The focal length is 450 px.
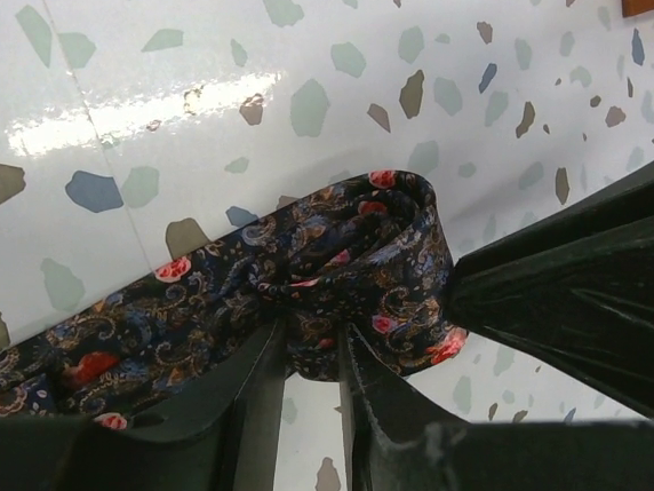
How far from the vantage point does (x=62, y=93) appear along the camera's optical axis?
130 millimetres

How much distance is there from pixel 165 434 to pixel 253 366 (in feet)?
0.14

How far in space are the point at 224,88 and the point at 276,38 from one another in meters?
0.03

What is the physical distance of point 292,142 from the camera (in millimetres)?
166

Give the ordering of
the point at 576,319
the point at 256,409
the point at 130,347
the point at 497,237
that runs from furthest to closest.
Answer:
the point at 497,237 → the point at 130,347 → the point at 576,319 → the point at 256,409

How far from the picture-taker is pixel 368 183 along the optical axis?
17.1cm

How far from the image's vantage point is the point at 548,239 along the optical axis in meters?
0.14

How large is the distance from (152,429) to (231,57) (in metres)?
0.13

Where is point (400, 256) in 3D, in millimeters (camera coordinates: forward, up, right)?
(134, -4, 22)

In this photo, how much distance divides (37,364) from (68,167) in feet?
0.19

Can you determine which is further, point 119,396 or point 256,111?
point 256,111

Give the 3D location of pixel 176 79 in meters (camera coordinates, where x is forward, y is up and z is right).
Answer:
(0.144, 0.053, -0.048)

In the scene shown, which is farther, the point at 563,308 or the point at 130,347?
the point at 130,347

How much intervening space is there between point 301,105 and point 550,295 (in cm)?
10.6

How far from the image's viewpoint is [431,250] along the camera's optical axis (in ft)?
0.46

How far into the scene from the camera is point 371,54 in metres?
0.18

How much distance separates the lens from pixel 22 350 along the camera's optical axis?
12.4cm

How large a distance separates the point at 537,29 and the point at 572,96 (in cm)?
4.4

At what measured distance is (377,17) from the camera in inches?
6.96

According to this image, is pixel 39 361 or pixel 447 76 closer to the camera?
pixel 39 361

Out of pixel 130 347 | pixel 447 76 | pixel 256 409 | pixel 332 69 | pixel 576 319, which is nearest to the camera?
pixel 256 409

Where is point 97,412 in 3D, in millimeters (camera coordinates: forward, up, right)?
(130, -49, -67)

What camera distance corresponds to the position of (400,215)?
0.538ft
